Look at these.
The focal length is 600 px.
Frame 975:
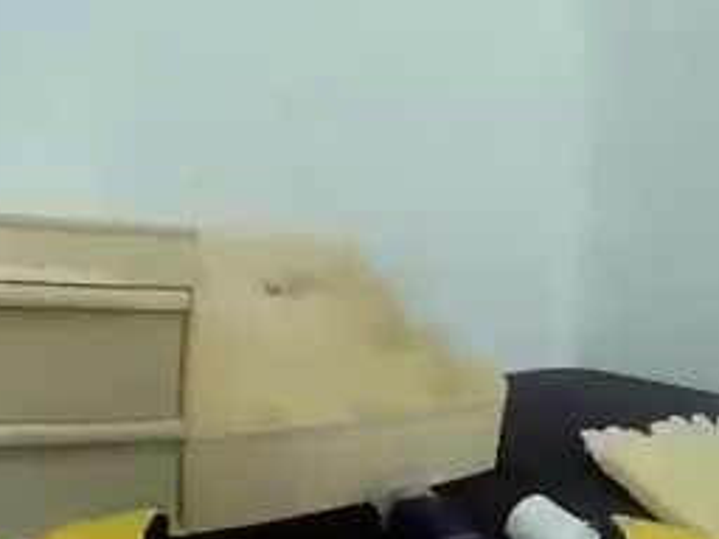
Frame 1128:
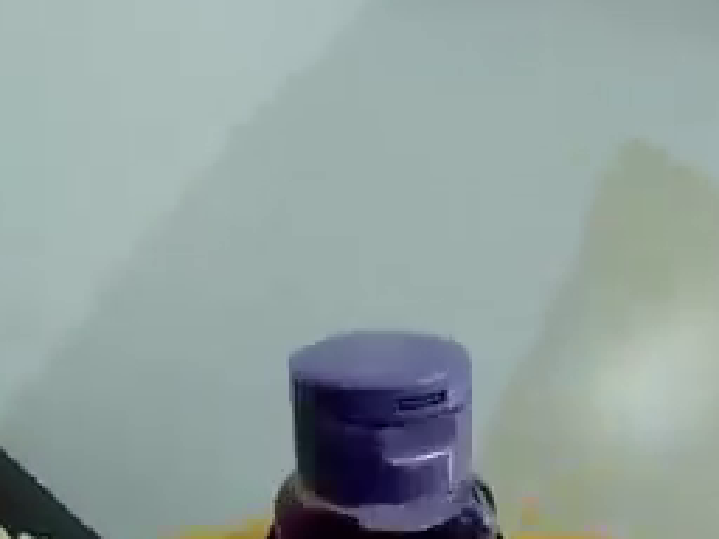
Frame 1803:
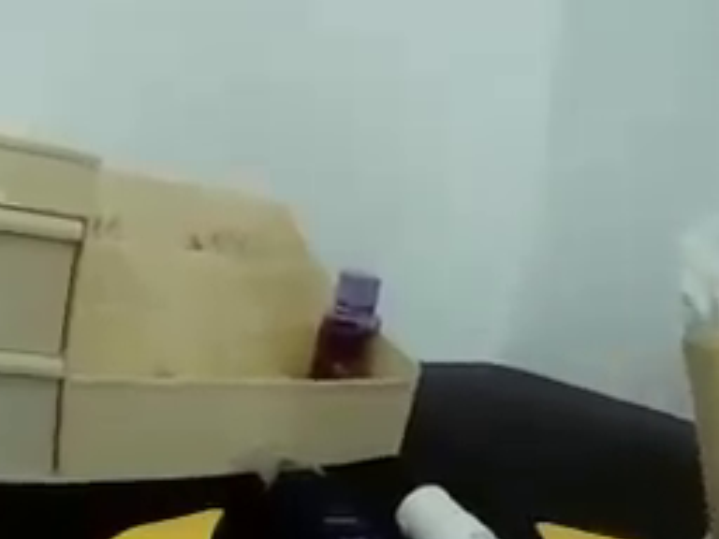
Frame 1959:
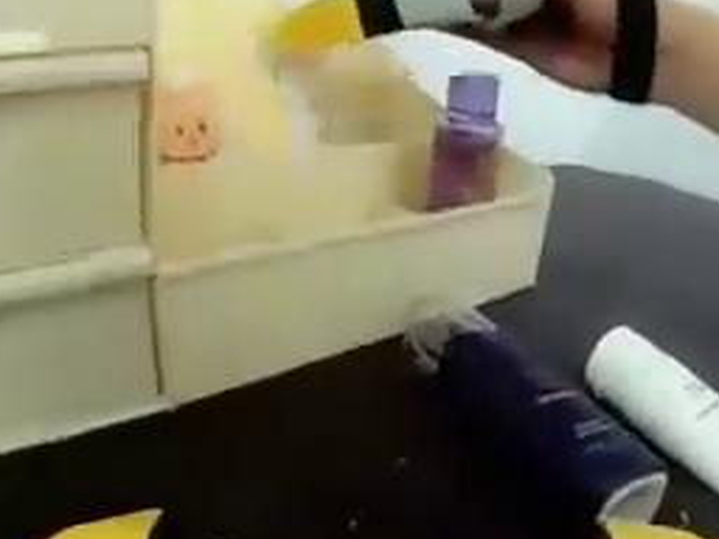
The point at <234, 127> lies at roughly 11.8 inches from the camera.
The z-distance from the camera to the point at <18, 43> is 5.0 inches.
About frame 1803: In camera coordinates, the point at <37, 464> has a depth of 9.0 inches.
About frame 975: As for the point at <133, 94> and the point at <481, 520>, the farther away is the point at <133, 94>.
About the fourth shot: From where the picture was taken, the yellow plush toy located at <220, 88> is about 11.5 inches away.
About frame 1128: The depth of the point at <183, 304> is 29.5 inches.
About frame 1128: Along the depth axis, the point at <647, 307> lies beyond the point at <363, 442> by 26.2 inches.
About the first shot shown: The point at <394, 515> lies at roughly 10.5 inches from the camera.
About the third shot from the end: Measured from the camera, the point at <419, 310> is 29.5 inches away.
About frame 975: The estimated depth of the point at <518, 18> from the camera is 26.2 inches.
